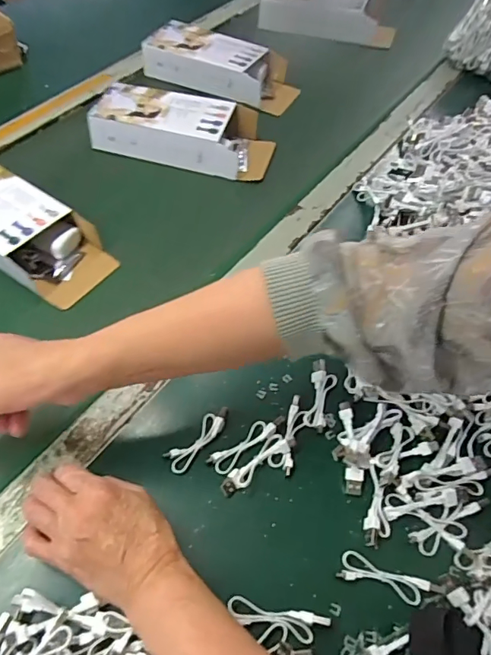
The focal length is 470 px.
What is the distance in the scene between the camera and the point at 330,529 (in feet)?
1.307

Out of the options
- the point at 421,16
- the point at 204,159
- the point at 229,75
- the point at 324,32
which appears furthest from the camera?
the point at 421,16

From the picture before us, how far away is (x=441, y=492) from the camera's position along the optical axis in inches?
16.19

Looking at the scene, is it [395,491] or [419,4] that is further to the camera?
[419,4]

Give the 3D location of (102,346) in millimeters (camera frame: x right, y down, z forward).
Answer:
(-103, 15, 321)

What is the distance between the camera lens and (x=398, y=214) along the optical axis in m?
0.615

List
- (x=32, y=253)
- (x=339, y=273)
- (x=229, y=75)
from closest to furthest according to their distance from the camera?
(x=339, y=273)
(x=32, y=253)
(x=229, y=75)

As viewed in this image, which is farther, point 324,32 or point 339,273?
point 324,32

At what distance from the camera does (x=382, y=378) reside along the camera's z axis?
1.153 feet

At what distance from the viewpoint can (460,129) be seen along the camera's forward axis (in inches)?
26.01

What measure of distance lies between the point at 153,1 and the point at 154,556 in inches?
51.80

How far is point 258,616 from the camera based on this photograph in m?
0.344

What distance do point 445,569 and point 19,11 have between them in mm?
1348

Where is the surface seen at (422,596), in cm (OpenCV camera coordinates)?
(13.3, 21.1, 37.3)

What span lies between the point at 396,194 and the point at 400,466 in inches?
13.88

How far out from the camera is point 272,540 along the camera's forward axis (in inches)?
15.19

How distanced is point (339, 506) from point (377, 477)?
1.64 inches

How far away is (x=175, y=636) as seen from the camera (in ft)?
0.892

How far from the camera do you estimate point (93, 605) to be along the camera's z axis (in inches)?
12.87

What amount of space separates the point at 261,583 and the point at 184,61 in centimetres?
74.4

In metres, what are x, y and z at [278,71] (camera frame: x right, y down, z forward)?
(0.046, -0.424, 0.818)

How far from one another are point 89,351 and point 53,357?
0.082 ft

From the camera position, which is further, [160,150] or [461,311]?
[160,150]
